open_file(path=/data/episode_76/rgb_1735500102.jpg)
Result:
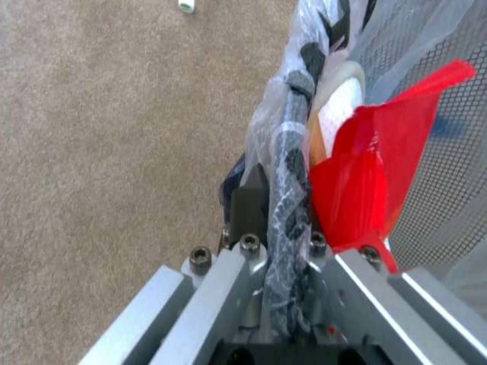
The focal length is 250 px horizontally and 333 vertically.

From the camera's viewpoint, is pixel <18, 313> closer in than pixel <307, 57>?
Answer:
Nope
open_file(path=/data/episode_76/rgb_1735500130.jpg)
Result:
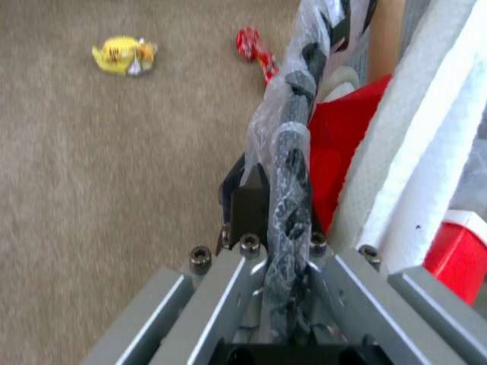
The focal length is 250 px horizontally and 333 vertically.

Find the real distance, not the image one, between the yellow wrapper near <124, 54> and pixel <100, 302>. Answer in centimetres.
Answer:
Straight line: 31.8 cm.
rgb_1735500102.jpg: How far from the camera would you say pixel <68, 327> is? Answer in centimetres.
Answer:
The depth is 34.4 cm.
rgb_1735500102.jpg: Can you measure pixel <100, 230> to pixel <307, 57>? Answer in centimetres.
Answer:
Around 38.1 cm, point to point.
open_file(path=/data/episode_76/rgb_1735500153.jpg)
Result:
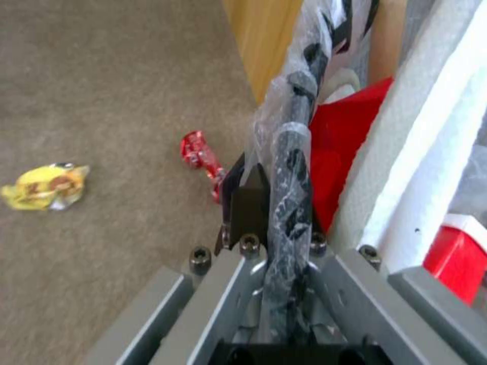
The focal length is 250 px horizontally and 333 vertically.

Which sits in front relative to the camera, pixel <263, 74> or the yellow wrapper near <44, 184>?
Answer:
The yellow wrapper near <44, 184> is closer to the camera.
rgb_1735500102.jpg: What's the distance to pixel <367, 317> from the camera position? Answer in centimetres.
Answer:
Roughly 7.3 cm from the viewpoint.
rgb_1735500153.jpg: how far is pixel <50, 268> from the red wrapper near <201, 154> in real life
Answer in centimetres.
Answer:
approx 26.7 cm
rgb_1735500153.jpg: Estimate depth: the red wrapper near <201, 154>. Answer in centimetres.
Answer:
Roughly 45.3 cm.
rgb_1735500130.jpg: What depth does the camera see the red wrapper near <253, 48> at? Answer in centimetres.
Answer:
That's 49.9 cm.
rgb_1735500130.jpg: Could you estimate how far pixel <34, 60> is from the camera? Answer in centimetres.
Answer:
Its depth is about 44.2 cm.
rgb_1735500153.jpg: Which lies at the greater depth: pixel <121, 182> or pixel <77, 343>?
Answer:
That would be pixel <121, 182>.
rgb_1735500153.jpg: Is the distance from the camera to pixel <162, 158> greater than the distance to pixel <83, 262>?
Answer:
Yep
